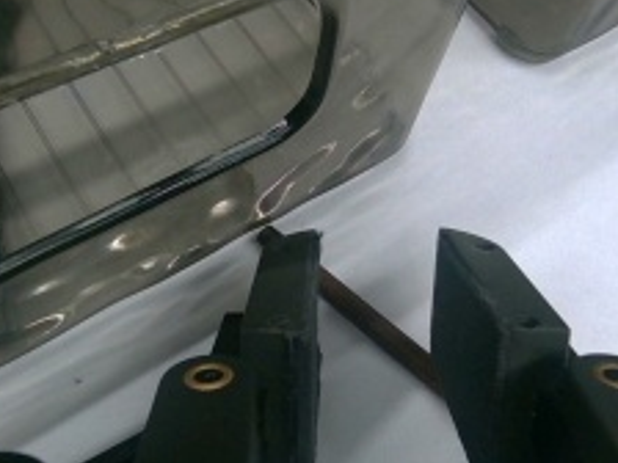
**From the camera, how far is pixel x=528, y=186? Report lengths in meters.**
Approximately 0.136 meters.

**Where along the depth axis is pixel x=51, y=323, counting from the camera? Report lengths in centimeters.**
Approximately 10.4 centimeters.

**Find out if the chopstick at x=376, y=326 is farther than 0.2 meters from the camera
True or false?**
False.

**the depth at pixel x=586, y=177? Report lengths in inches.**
Approximately 5.4 inches.

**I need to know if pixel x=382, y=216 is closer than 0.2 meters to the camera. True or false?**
True.

